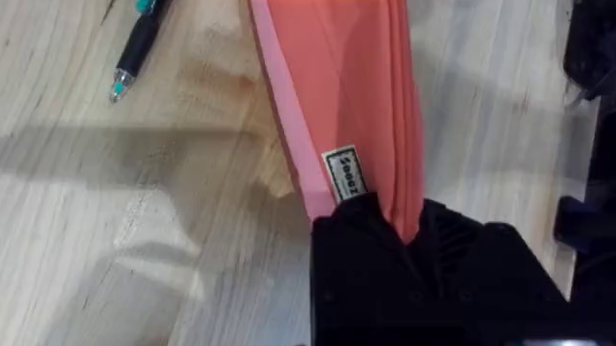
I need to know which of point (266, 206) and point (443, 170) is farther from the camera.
Point (443, 170)
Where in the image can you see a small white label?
(347, 173)
